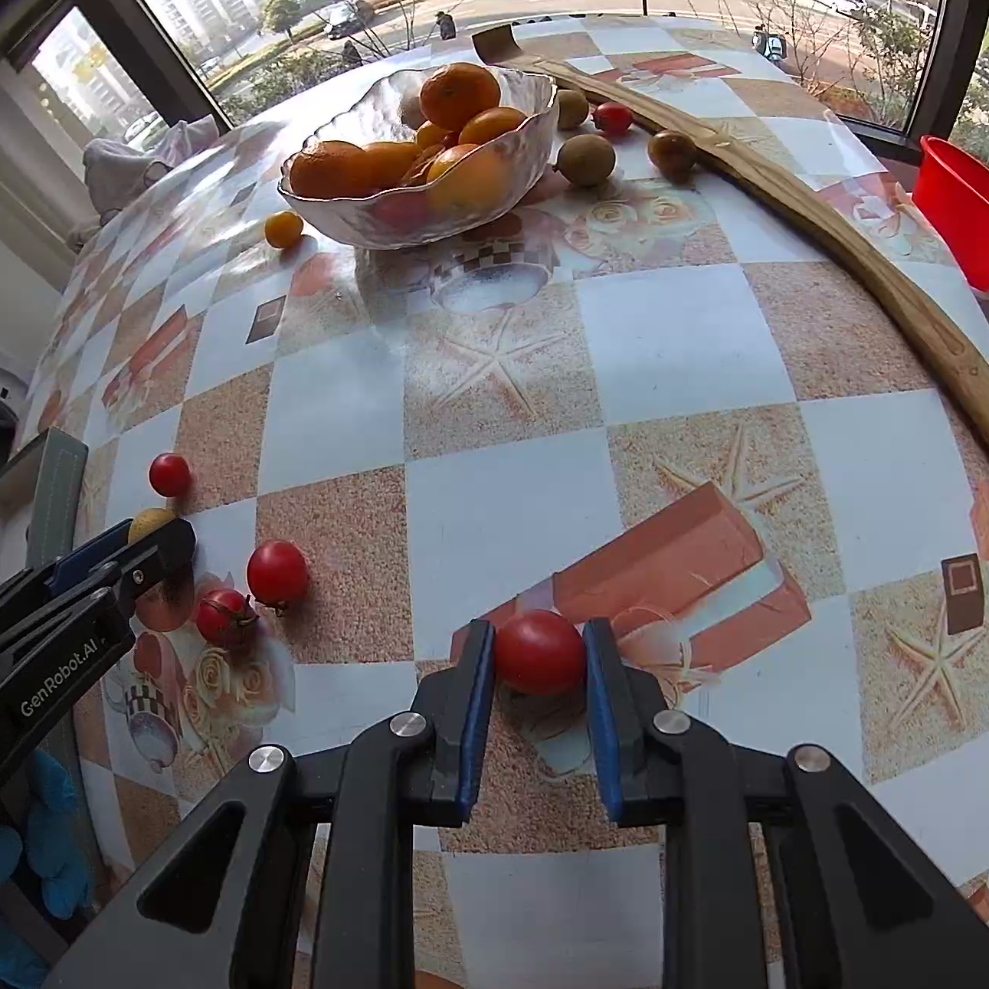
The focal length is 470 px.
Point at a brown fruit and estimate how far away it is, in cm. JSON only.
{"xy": [587, 157], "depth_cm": 15.8}
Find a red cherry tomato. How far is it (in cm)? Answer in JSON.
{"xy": [537, 651], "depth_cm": 10.6}
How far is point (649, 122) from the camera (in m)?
0.17
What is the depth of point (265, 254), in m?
0.20
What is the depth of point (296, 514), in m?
0.15
